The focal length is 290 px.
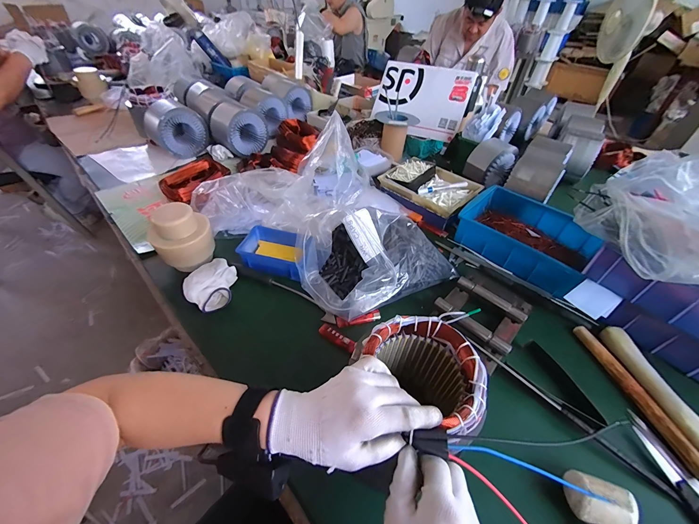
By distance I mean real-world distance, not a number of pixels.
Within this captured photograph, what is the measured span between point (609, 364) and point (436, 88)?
3.343 ft

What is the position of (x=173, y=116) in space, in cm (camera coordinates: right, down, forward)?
(-58.2, -48.0, 97.1)

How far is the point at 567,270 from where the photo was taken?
0.597 meters

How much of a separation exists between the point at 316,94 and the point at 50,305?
190.2 centimetres

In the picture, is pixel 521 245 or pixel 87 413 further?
pixel 521 245

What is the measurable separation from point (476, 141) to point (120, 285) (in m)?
1.780

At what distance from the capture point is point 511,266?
0.684 m

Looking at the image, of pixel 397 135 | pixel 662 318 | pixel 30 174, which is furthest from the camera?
pixel 30 174

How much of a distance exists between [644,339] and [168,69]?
6.604ft

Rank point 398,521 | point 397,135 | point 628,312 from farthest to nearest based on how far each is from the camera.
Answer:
point 397,135
point 628,312
point 398,521

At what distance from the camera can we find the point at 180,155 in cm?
106.2

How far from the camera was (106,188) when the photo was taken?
86.0 cm

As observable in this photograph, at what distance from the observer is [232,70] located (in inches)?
67.31

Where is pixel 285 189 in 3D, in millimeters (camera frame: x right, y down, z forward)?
(-158, -179, 727)

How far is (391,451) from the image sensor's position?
0.890ft

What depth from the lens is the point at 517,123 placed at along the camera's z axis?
1.157m

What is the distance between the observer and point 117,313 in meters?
1.461

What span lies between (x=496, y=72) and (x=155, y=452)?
105.55 inches

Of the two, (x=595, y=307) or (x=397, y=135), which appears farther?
(x=397, y=135)

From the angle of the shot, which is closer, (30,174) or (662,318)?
(662,318)

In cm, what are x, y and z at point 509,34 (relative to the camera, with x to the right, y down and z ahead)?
(96.4, -137.4, 177.6)

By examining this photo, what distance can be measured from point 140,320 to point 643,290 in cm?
176.9

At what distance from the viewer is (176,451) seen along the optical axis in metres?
1.086
